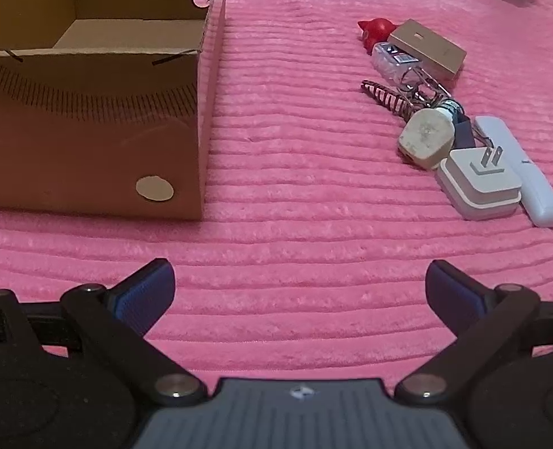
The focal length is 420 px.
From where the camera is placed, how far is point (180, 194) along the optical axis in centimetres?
26.8

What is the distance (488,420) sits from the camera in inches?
2.06

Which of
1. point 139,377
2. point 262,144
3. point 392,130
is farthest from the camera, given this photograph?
point 392,130

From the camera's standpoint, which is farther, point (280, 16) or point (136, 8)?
point (280, 16)

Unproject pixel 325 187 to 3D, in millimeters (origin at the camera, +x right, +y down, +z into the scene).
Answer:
(37, -28, 323)

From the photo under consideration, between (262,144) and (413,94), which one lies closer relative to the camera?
(262,144)

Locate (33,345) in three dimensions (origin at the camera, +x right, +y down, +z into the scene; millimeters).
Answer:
(-48, 26, 72)

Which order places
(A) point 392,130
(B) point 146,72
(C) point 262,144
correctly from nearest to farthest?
1. (B) point 146,72
2. (C) point 262,144
3. (A) point 392,130

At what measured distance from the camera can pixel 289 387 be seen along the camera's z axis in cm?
6.5

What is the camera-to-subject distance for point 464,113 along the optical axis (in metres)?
0.38

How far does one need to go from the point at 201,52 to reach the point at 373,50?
314 millimetres

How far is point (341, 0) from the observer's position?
0.57 metres

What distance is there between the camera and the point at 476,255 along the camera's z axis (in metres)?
0.29

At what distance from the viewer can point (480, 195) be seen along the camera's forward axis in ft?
1.00

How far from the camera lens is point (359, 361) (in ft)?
0.78

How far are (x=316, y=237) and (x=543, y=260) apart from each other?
0.19 m

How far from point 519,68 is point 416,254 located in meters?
0.42

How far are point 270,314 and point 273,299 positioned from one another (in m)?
0.01

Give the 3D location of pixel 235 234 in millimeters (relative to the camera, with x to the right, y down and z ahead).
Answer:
(-28, 7, 288)

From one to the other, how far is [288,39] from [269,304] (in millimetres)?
349

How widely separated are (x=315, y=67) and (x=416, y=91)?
0.12 meters

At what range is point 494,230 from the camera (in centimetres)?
31.2

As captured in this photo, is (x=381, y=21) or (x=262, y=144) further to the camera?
(x=381, y=21)
